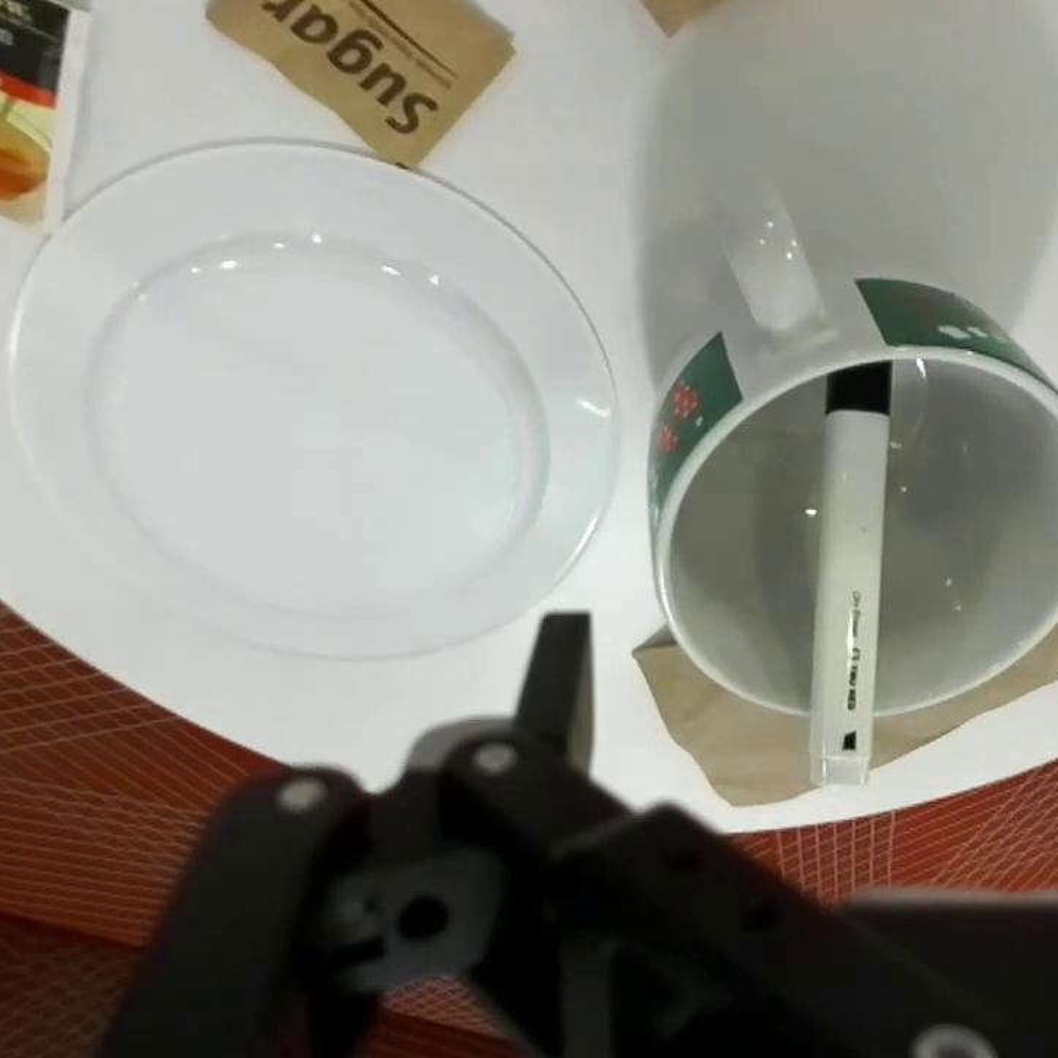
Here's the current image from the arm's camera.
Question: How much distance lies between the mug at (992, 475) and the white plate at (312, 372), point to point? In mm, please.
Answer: 207

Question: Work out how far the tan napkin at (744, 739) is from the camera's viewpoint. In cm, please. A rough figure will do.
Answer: 43

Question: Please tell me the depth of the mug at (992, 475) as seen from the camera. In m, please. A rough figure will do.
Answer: 0.32

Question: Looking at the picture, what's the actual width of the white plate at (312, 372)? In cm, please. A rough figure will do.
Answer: 18

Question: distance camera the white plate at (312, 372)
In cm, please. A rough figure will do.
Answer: 33

